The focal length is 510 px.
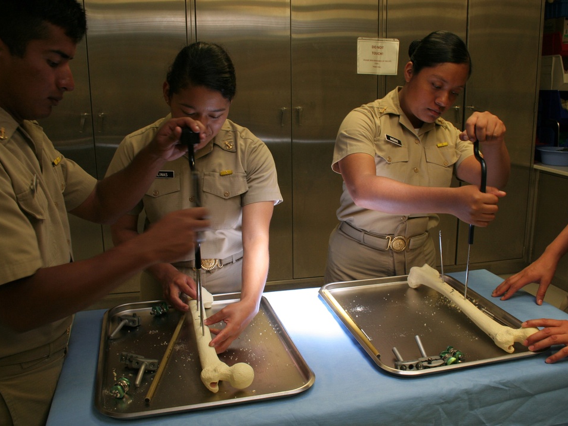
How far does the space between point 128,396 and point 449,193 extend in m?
1.05

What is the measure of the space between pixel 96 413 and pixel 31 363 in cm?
22

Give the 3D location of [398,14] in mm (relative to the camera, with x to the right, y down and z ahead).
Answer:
(811, -1407, 3615)

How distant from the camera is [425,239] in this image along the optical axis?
1971mm

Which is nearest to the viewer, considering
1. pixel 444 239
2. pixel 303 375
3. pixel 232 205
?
pixel 303 375

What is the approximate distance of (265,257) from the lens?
1640mm

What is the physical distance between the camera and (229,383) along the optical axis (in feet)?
3.84

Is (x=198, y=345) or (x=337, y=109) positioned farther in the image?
(x=337, y=109)

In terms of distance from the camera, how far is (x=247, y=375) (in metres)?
1.13

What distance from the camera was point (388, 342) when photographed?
136 centimetres

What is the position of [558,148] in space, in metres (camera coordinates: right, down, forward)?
(2.16, -0.51, 4.03)

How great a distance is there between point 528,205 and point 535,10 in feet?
4.97

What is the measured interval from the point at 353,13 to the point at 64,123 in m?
2.07

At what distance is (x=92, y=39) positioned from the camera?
318cm

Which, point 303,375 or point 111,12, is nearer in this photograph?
point 303,375

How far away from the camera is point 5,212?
100cm

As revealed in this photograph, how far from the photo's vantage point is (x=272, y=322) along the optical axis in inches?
58.7

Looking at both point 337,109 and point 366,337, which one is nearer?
point 366,337

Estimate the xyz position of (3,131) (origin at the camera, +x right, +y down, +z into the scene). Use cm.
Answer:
(-62, -18, 113)

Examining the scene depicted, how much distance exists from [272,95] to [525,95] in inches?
80.2

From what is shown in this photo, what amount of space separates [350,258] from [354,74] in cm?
202

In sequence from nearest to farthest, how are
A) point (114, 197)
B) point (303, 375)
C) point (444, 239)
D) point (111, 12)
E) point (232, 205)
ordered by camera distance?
point (303, 375)
point (114, 197)
point (232, 205)
point (111, 12)
point (444, 239)

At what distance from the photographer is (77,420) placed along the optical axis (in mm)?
1062
